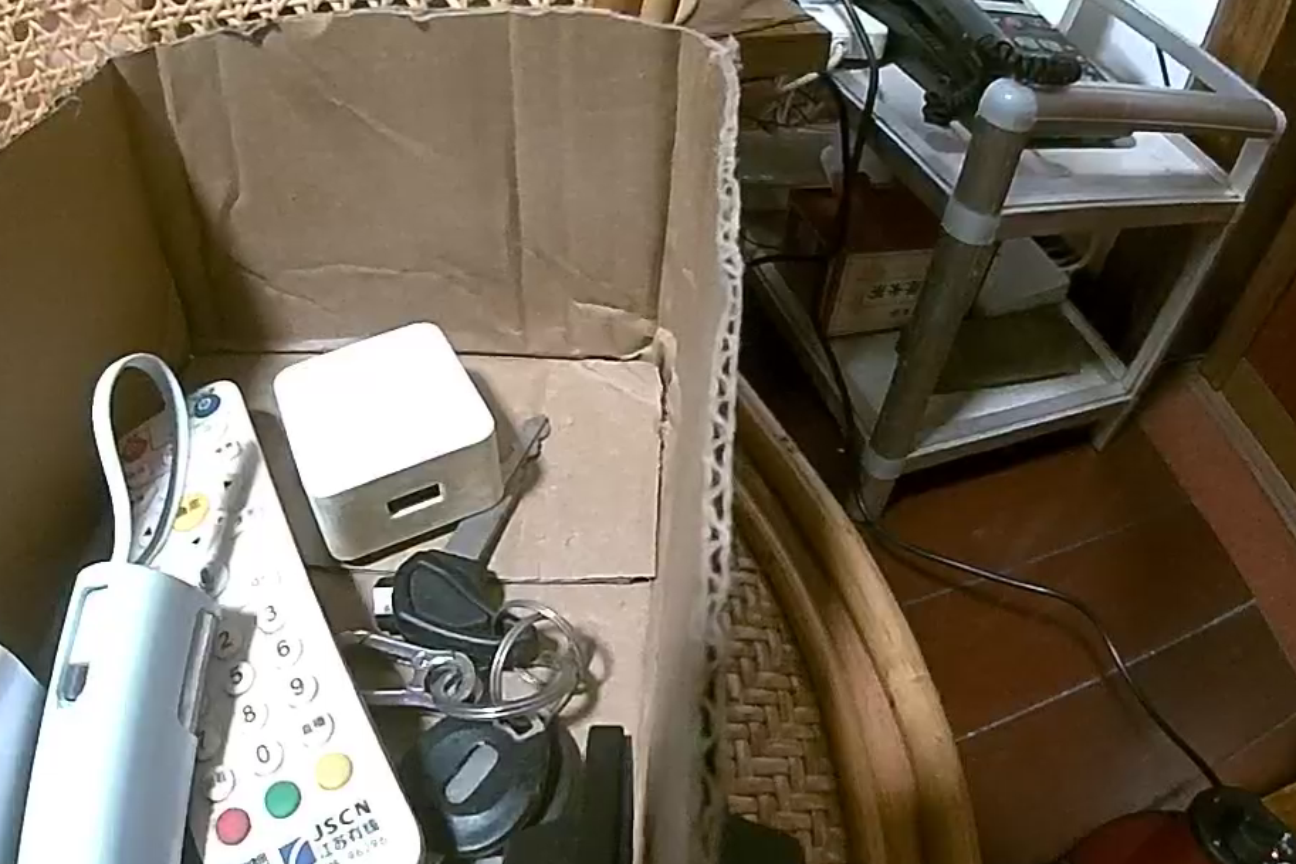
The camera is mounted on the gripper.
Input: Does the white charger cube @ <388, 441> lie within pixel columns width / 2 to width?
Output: No.
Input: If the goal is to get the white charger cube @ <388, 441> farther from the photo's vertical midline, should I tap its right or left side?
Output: Right.
